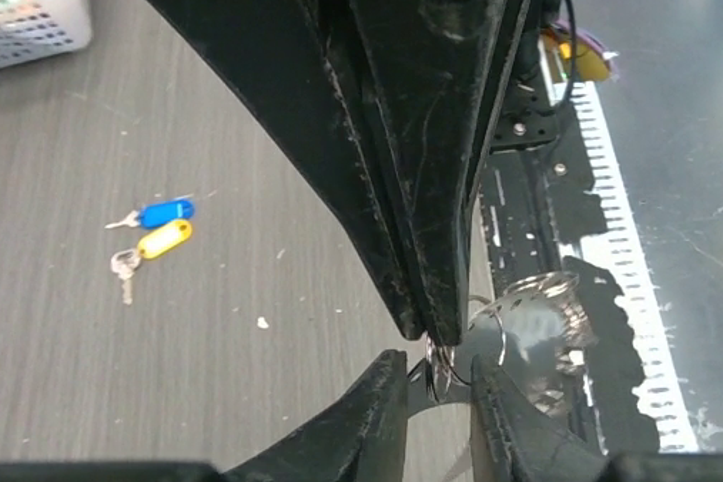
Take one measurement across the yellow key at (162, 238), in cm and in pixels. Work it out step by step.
Actual size ≈ 4.8 cm
Endpoints: (140, 251), (190, 224)
Size in pixels = √((190 − 140)² + (251 − 224)²) = 57 px
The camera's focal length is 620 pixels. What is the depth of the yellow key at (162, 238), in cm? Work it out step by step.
Depth = focal length × actual size / size in pixels = 620 × 4.8 / 57 = 52.2 cm
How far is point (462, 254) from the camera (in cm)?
11.9
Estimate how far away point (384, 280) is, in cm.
11.8
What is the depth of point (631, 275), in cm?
50.9
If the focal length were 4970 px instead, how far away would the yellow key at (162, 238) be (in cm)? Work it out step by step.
Depth = focal length × actual size / size in pixels = 4970 × 4.8 / 57 = 418.5 cm
